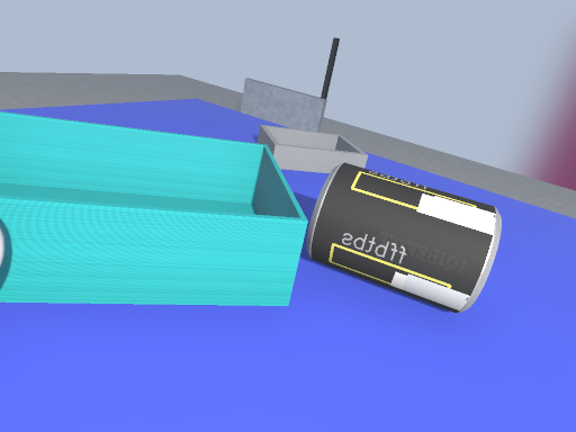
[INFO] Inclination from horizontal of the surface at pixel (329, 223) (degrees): 78°
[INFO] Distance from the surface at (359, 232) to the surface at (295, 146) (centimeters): 24.1 centimetres
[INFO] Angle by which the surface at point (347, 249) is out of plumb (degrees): 8°
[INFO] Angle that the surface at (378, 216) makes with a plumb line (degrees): 34°
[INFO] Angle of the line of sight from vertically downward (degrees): 65°
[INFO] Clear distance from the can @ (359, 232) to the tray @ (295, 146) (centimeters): 16.2 centimetres
